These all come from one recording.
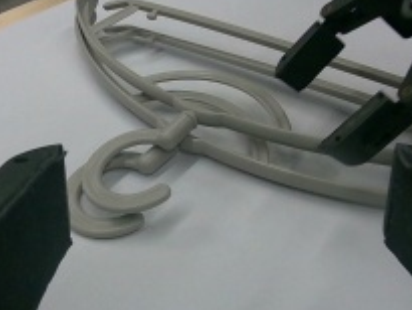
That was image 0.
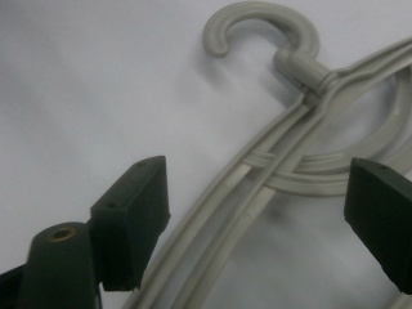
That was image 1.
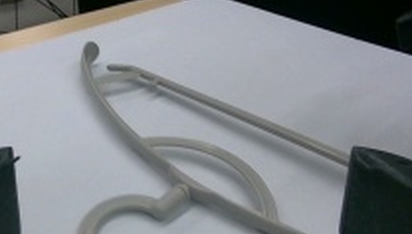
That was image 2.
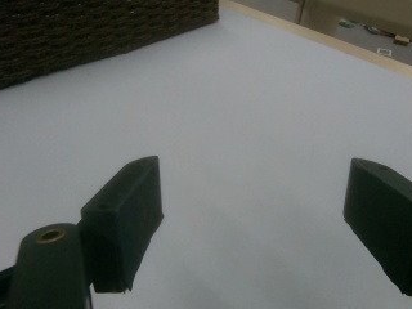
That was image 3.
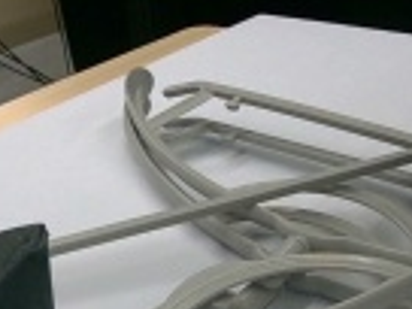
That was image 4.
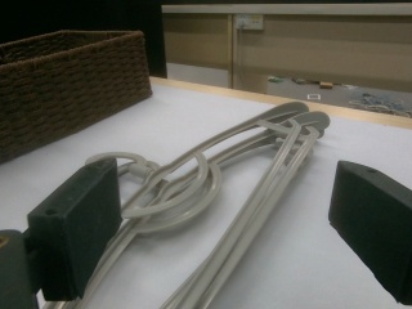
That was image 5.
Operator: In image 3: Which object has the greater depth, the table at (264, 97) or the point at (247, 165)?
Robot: The table at (264, 97)
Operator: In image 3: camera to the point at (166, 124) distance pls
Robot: 28.2 cm
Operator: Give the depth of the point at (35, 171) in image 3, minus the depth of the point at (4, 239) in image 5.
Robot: 17.7 cm
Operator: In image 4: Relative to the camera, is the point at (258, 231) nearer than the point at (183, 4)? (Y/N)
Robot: Y
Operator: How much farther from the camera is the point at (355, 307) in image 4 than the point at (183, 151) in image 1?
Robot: 10.5 cm
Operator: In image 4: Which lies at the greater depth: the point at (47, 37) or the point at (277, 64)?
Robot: The point at (47, 37)
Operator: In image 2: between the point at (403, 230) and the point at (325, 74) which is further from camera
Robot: The point at (325, 74)
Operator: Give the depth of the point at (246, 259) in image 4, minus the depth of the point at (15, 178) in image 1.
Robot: 17.5 cm
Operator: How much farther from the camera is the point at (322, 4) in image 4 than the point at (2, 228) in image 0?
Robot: 113.7 cm
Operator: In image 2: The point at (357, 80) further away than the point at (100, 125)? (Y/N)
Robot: Y
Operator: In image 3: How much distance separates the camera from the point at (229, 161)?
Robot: 24.7 cm
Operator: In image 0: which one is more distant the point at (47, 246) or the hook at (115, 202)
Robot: The hook at (115, 202)
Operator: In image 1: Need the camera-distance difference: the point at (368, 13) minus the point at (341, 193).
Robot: 6.0 cm
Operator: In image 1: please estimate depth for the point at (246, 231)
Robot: 13.2 cm
